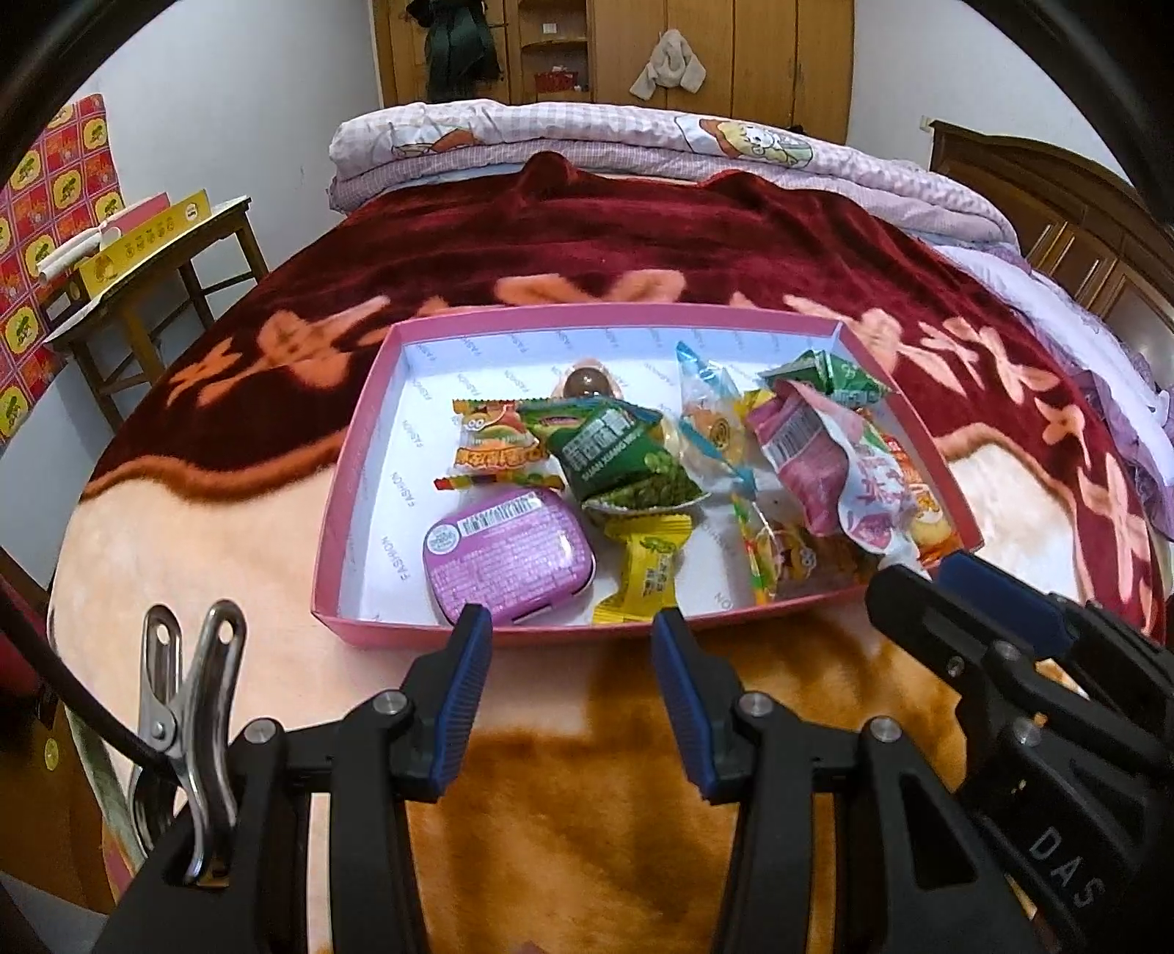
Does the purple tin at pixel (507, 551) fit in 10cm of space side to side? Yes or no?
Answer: Yes.
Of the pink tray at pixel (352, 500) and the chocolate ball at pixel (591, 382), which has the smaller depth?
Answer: The pink tray.
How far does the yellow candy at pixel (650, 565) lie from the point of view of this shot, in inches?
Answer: 6.0in.
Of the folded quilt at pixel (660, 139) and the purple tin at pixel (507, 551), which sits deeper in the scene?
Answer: The folded quilt.
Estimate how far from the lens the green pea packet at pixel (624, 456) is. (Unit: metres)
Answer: 0.156m.
